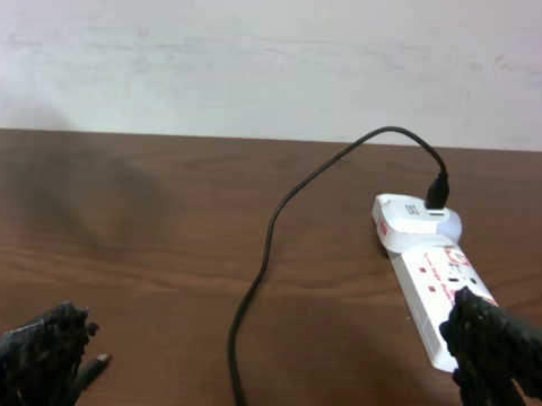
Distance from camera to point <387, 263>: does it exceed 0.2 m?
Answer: Yes
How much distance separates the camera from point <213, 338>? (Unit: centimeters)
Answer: Around 28 cm
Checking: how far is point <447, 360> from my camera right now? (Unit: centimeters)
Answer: Around 9 cm
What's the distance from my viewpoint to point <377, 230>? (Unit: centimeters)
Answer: Around 38 cm
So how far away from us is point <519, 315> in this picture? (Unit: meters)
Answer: Around 0.32 m
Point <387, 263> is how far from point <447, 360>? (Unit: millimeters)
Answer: Around 288 mm
